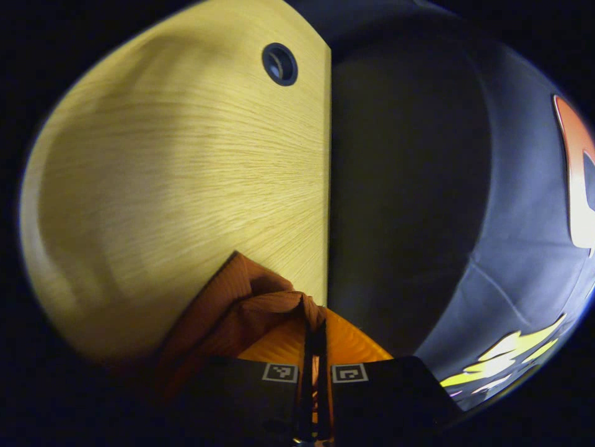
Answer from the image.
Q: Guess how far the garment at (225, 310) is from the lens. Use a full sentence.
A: Measured from the camera, the garment at (225, 310) is 8.5 centimetres away.
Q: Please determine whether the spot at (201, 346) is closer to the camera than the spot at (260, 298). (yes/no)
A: yes
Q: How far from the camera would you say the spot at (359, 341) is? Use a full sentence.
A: The camera's distance to the spot at (359, 341) comes out to 8.5 centimetres.
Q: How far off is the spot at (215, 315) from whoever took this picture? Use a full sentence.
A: The spot at (215, 315) is at a depth of 8.0 centimetres.
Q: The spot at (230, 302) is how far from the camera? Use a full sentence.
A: The spot at (230, 302) appears at a camera distance of 8.8 centimetres.
